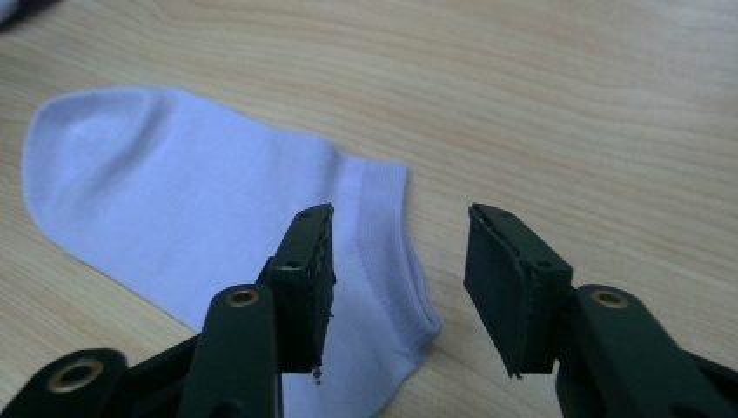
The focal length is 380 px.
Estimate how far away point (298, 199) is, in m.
0.15
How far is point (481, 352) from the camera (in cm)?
11.9
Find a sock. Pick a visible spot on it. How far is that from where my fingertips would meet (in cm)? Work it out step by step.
Where the fingertips would meet: at (398, 230), depth: about 11.2 cm
Sock: at (169, 185), depth: about 15.1 cm
Forward = object depth - fingertip depth = 15.1 - 11.2 = 3.9 cm
Right of the fingertips: about -8.8 cm
Down from the fingertips: about -1.6 cm
Total distance = sqrt(forward^2 + right^2 + down^2) = sqrt(3.9^2 + (-8.8)^2 + (-1.6)^2) = 9.8 cm
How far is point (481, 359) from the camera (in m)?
0.12
